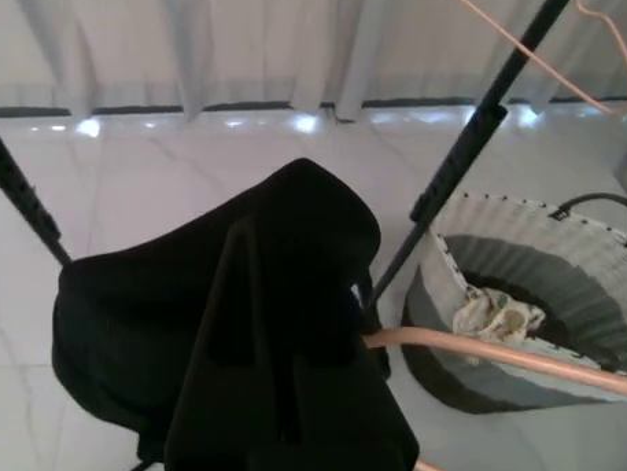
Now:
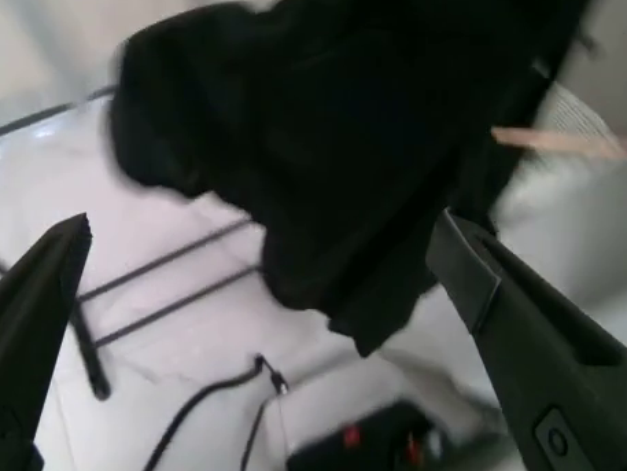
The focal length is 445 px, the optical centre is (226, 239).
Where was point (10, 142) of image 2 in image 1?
[119, 123]
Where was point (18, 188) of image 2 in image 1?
[109, 169]
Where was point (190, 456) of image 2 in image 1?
out of view
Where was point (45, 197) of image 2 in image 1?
[130, 187]
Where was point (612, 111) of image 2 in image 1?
out of view
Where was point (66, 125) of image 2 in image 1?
[173, 127]
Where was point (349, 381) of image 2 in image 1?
out of view
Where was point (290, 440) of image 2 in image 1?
out of view
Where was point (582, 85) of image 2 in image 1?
out of view
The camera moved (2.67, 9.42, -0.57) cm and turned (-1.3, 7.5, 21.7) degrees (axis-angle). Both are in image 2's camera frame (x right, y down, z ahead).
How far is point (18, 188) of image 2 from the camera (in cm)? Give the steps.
Match in image 1: (109, 169)
Lens distortion: small
With the camera's turn undone = (109, 169) rotated by (1.3, -7.5, -21.7) degrees = (24, 217)
Parallax in y = 217 − 188 = 29 px
Pixels from centre = 217 − 239 = -22 px
Depth = (focal length × move down − pixels from centre × move ahead) / parallax = (445 × 9.42 − (-22) × (-0.57)) / 29 = (4191.9 − 12.54) / 29 = 4179.36 / 29 = 144.1 cm
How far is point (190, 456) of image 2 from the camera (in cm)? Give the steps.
Match in image 1: out of view, so can't triangulate
Depth by eye ≈ 102.8 cm
